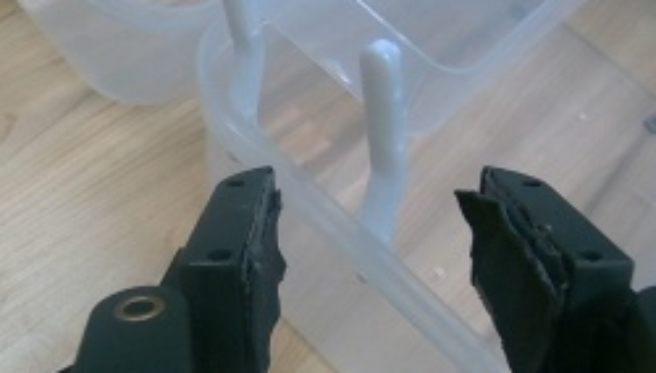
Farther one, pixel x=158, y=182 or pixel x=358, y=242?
pixel x=158, y=182
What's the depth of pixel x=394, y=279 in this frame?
16.1 cm
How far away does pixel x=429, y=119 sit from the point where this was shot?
15.2 cm
